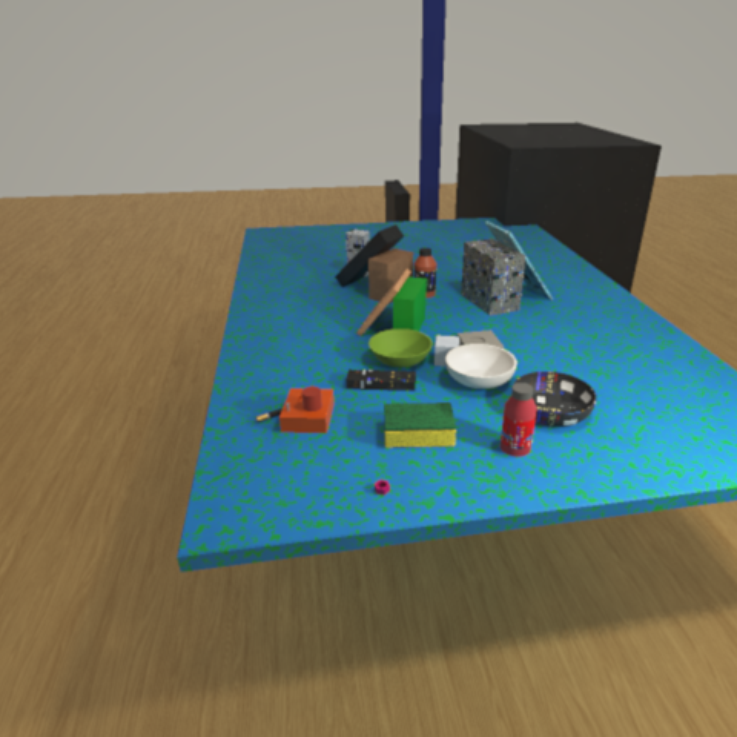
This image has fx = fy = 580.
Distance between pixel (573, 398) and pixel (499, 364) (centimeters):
15.1
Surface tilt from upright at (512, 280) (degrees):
0
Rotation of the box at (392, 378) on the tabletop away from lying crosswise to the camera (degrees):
6
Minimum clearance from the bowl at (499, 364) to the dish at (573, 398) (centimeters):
1.6
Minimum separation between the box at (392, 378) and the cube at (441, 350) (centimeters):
6.8
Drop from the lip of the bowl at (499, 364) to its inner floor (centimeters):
3.9
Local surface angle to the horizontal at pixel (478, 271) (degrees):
90
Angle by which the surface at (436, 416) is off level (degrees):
0
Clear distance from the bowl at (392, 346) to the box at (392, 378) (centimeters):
2.0
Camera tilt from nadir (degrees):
61
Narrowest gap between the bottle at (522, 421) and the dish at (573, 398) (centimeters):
4.0
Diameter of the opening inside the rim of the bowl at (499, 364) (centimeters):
12.1
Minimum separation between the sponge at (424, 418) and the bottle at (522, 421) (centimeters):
7.0
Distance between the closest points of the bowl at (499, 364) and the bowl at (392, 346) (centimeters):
4.1
